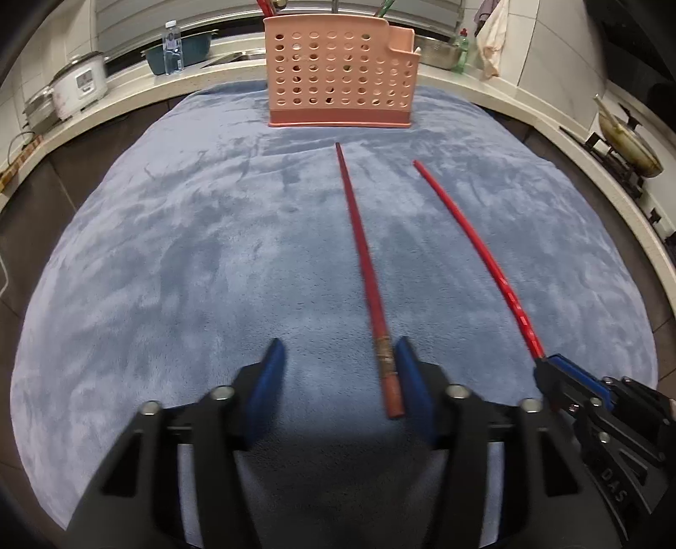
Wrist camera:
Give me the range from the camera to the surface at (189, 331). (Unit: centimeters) About 11.7 centimeters from the camera.
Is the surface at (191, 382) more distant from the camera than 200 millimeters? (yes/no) No
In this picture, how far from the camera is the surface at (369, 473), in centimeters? Maybe 8.7 centimeters.
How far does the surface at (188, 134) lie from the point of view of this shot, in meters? I'd estimate 0.267 meters.
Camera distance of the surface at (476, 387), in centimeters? It's about 11.1 centimeters away.
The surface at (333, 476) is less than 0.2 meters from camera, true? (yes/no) Yes
